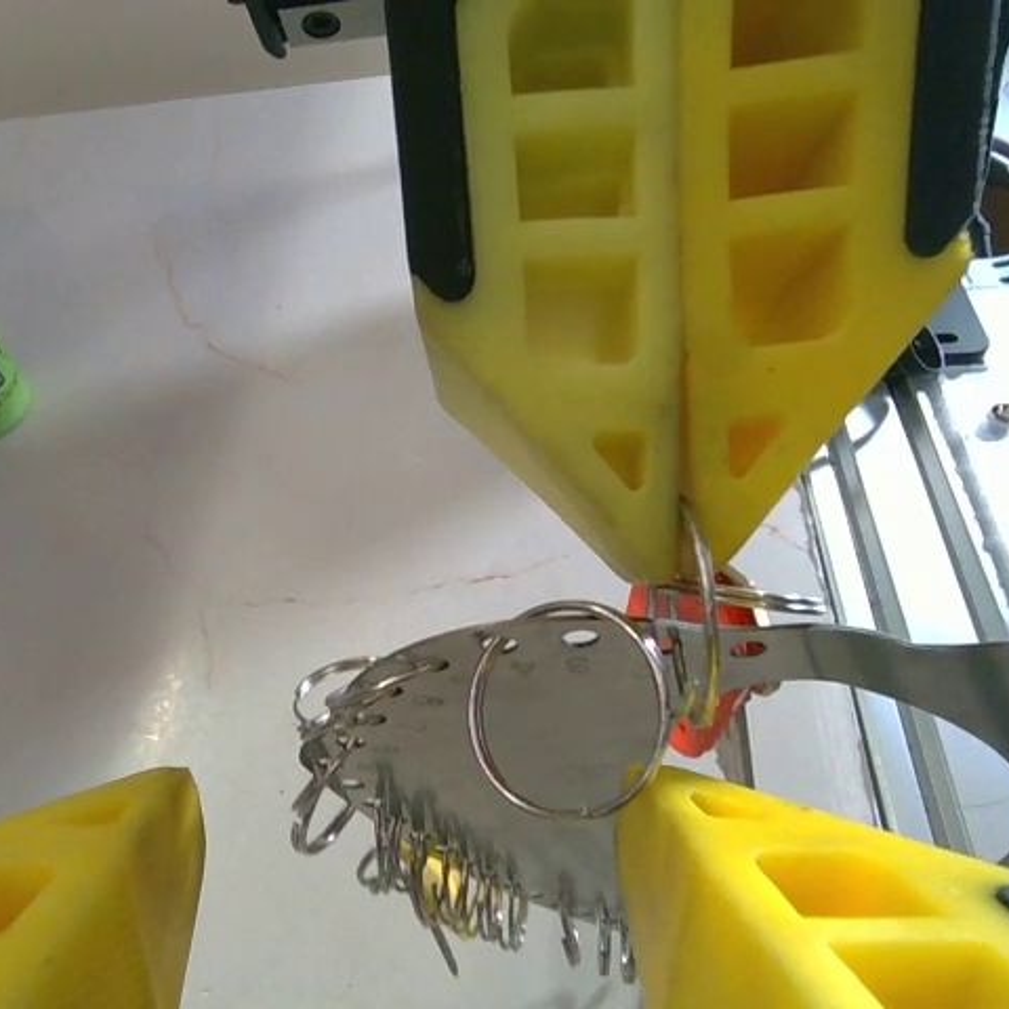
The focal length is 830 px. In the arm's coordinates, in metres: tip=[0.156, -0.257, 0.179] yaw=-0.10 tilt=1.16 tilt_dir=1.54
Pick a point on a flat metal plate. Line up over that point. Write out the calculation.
Flat metal plate: at (446, 726)
Where the gripper would land: (437, 870)
Gap right in the picture ≈ 0.005 m
Gap up in the picture ≈ 0.012 m
Picture right, in the arm's axes = (cos(yaw), sin(yaw)) = (cos(-0.10), sin(-0.10)) = (0.995, -0.100)
Picture up, in the arm's axes = (-sin(yaw), cos(yaw)) = (0.100, 0.995)
Move = gap right × picture right + gap up × picture up = 0.005 × (0.995, -0.100) + 0.012 × (0.100, 0.995) = (0.006, 0.011) m
Target = tip + move = (0.156, -0.257) + (0.006, 0.011) = (0.162, -0.246) m
Length of the move = √(0.006² + 0.011²) = 0.013 m
Lined up to begin with (within 0.02 m)? 0.013 < 0.02, so yes
